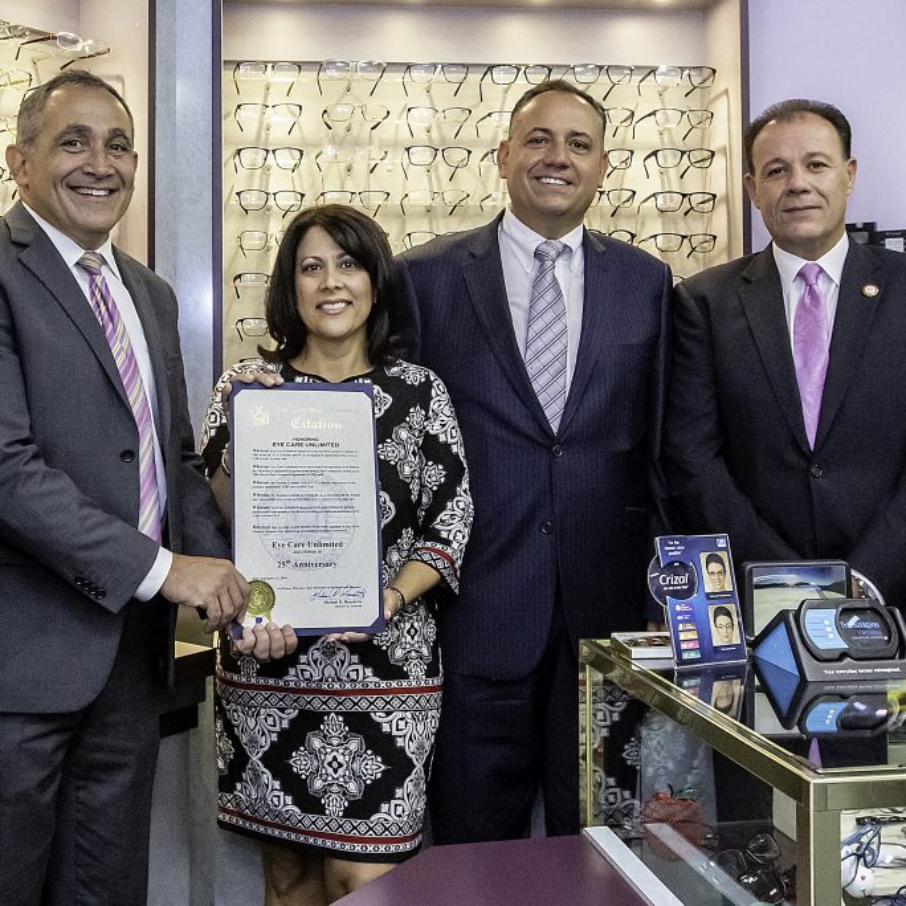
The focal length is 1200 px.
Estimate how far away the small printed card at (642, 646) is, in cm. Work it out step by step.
Edge pixels: (613, 645), (672, 644)
Real size ≈ 9.3 cm
Size in pixels = √((672 - 613)² + (645 - 644)²) = 59 px
Depth = focal length · real size / size in pixels = 1200 · 9.3 / 59 = 189.2 cm
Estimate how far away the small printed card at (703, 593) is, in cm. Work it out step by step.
Edge pixels: (685, 535), (706, 665)
Real size ≈ 20.4 cm
Size in pixels = √((706 - 685)² + (665 - 535)²) = 132 px
Depth = focal length · real size / size in pixels = 1200 · 20.4 / 132 = 185.5 cm
